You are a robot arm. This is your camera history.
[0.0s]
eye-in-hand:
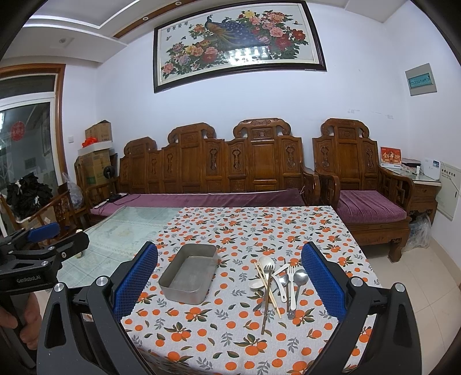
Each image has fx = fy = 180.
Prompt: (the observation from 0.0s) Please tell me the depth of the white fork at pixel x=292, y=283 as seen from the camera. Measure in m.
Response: about 0.411 m

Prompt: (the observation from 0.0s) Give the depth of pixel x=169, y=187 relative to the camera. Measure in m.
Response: about 1.792 m

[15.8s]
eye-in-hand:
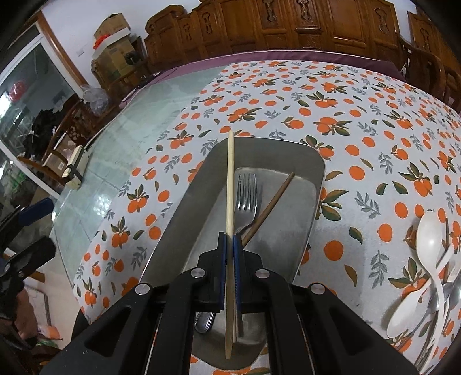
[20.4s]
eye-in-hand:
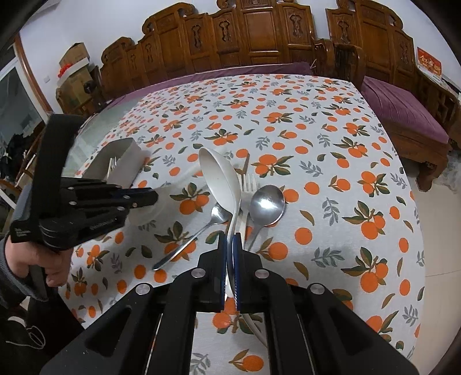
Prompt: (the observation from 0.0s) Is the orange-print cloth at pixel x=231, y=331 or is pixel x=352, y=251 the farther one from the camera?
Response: pixel x=352, y=251

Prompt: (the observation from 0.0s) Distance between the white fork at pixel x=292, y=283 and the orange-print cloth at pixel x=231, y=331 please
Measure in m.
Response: about 0.206 m

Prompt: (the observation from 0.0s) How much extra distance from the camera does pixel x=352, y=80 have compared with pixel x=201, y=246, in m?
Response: about 0.569 m

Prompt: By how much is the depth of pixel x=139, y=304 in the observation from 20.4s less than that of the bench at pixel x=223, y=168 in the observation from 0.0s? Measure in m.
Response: 1.579 m

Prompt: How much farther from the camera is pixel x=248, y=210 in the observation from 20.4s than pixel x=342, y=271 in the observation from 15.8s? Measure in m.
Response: 0.087 m

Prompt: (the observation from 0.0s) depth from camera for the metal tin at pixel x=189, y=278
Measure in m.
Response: about 0.482 m

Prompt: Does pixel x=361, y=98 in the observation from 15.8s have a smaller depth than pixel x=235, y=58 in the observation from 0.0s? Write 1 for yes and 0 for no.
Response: 1

